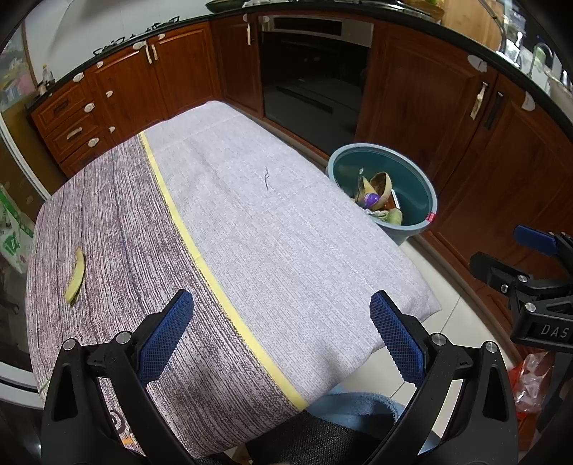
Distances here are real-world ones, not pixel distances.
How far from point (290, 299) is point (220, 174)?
0.670ft

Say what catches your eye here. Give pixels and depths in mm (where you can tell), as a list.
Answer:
- small dark thread-like scrap [266,178]
- grey-lilac cloth [287,243]: 241 mm

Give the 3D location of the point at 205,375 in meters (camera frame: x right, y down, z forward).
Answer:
(-0.069, 0.132, 0.164)

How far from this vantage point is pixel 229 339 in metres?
0.18

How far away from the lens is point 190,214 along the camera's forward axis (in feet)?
0.88

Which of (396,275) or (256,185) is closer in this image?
(396,275)

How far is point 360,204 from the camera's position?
0.41m

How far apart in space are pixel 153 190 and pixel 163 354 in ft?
0.97

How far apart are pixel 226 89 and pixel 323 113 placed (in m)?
0.88

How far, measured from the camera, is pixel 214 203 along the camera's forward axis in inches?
10.89

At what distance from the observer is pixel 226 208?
0.27 metres

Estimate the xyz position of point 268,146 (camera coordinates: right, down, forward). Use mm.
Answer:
(-20, -141, 344)

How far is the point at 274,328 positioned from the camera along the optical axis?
191 millimetres

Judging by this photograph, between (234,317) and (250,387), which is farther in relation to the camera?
(234,317)

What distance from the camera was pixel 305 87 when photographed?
75.2 centimetres

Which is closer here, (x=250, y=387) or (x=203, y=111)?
(x=250, y=387)

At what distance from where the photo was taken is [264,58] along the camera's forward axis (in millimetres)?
799

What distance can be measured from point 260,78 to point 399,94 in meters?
0.73
